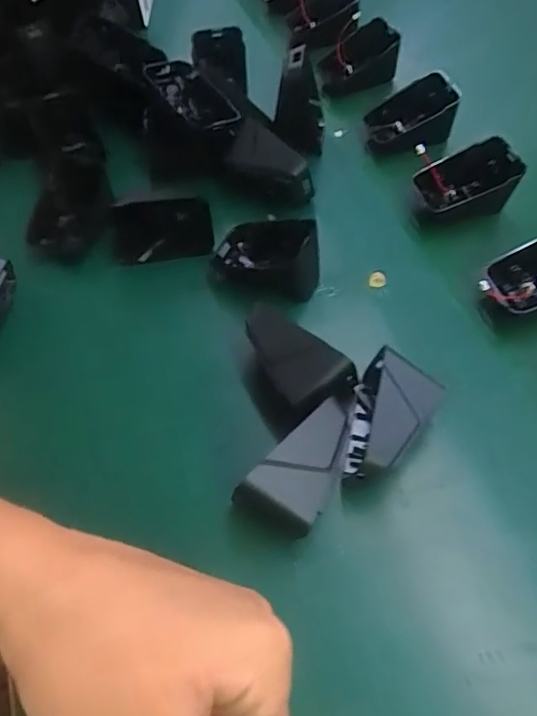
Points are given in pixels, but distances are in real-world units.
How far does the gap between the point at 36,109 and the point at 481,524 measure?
0.431 metres

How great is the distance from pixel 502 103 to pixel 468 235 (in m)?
1.190

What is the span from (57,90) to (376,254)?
0.276 meters

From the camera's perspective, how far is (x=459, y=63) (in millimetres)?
1263

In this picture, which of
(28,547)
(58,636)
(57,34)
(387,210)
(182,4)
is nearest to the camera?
(58,636)

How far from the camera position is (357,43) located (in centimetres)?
49.5

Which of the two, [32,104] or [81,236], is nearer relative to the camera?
[81,236]

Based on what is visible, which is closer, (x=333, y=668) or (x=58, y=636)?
(x=58, y=636)

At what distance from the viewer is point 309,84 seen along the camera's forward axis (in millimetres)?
409

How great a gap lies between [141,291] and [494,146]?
26.7cm

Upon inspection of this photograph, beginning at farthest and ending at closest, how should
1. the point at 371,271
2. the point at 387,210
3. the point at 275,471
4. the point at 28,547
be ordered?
the point at 387,210, the point at 371,271, the point at 275,471, the point at 28,547

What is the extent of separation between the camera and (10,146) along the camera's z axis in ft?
1.478

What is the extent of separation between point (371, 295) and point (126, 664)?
0.871 ft

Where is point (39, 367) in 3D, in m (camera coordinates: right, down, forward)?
(-0.151, 0.006, 0.360)

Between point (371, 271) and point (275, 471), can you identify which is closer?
point (275, 471)

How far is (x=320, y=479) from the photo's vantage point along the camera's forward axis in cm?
25.7

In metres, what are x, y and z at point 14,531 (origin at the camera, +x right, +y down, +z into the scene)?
(-0.083, 0.057, 0.179)

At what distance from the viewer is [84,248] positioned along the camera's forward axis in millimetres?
385

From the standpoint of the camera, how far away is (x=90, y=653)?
0.479 feet

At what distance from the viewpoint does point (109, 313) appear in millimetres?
370

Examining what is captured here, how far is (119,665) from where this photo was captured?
14.4cm

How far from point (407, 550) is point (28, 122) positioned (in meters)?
0.418

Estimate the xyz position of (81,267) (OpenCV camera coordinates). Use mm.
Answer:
(-131, -63, 381)
